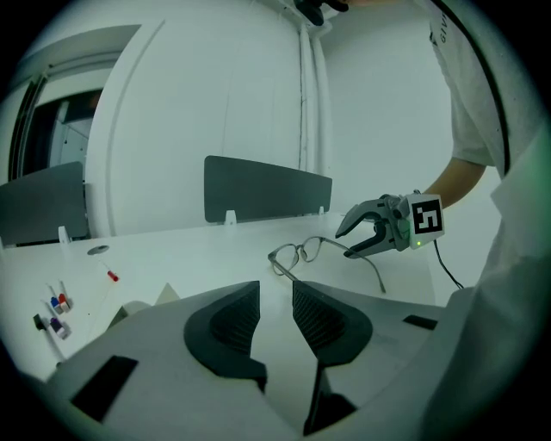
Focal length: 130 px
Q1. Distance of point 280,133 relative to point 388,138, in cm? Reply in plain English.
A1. approx 82 cm

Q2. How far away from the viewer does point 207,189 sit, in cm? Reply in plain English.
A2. I'd say 42 cm.

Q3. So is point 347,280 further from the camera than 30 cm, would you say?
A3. No

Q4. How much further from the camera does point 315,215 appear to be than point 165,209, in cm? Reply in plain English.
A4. by 39 cm

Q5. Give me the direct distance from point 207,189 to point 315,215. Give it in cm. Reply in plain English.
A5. Estimated: 64 cm.

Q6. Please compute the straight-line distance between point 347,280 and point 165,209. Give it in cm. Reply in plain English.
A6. Around 64 cm, point to point.

